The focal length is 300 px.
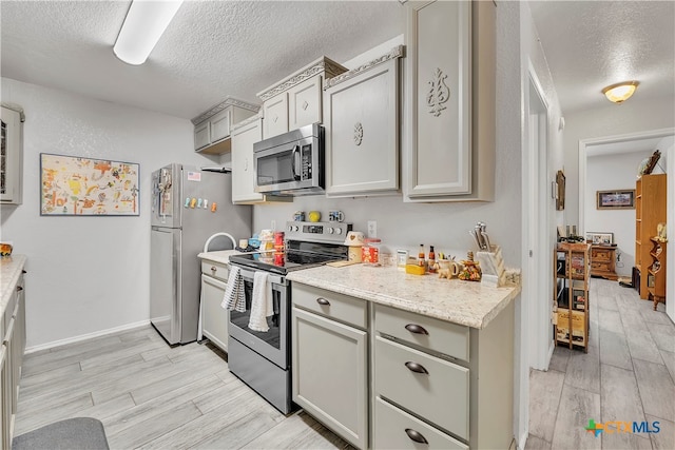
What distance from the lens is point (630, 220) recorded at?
5906mm

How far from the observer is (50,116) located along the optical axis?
113 inches

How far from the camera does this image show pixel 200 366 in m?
2.54

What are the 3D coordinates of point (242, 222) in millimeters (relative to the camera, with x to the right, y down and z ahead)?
(-1054, -23, 3334)

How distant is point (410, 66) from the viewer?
1626 mm

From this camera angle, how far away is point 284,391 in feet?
6.16

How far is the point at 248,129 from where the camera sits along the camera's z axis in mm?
2834

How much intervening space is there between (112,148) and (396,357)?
3.55 meters

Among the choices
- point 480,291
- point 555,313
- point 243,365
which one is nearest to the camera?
point 480,291

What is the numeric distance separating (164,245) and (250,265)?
4.97ft

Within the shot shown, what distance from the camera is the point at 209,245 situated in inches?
119

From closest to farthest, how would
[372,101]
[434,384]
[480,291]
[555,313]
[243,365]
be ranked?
[434,384] → [480,291] → [372,101] → [243,365] → [555,313]

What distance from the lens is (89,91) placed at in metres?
2.94

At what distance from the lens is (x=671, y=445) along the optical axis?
1614 mm

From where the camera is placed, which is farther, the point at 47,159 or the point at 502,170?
the point at 47,159

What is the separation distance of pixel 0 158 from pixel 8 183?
0.21 m

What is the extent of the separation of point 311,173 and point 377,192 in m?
0.53

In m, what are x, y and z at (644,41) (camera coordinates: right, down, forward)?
(2.29, -1.37, 2.25)

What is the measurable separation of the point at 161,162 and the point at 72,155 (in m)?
0.80

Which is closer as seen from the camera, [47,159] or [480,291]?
[480,291]

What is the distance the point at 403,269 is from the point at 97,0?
2.42 meters

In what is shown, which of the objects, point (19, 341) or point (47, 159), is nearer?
point (19, 341)

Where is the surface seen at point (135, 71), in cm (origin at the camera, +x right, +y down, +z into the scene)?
(-170, -130, 255)
